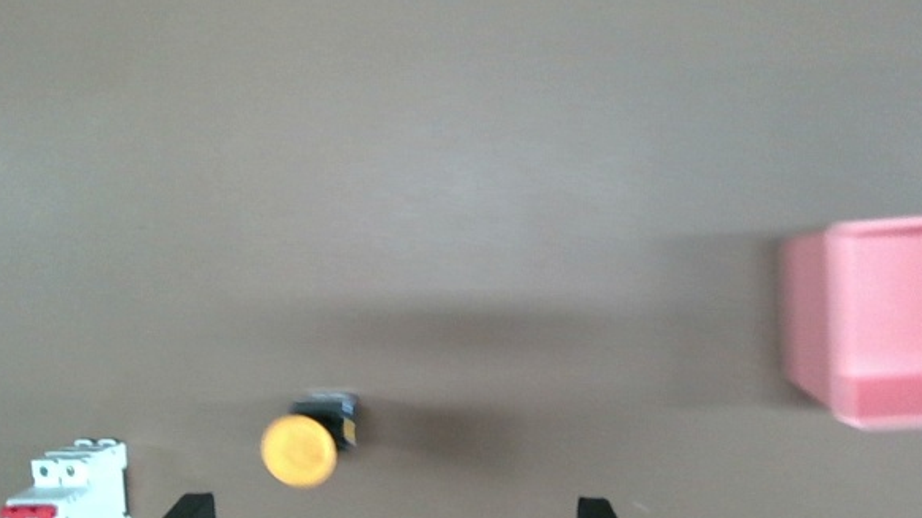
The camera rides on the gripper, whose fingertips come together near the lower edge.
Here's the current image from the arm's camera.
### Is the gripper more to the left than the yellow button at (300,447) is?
no

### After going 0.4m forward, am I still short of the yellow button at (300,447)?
no

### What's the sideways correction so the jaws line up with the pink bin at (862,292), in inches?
right by 11.0in

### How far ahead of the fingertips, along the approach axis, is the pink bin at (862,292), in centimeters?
22.4cm

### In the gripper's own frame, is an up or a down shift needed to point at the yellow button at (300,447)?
down

